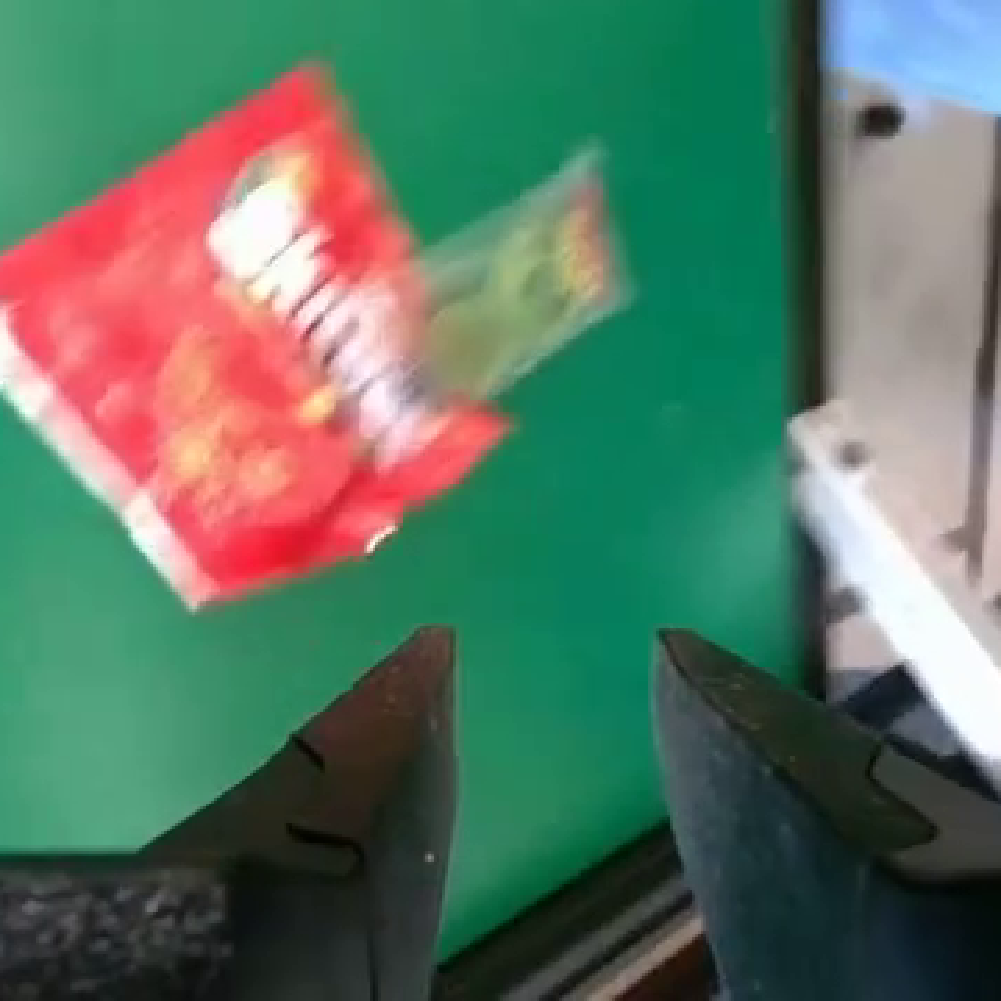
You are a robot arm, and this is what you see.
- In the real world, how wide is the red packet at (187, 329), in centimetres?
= 7.3
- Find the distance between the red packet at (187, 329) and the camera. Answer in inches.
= 6.1
